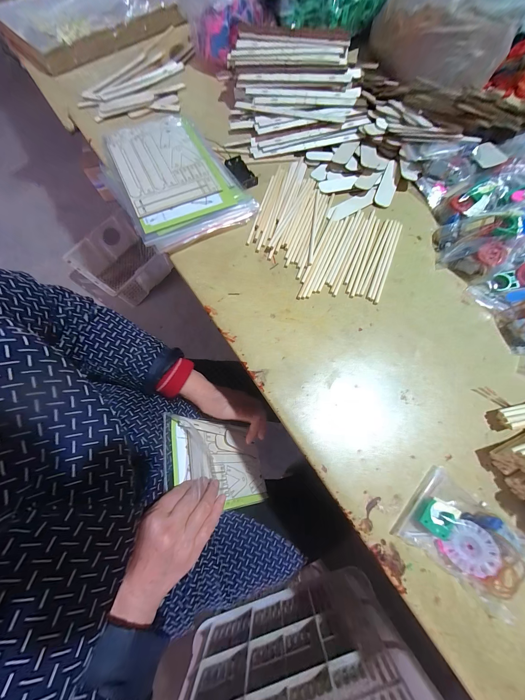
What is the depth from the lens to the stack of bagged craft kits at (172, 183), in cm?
37.5
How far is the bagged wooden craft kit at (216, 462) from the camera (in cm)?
39.9
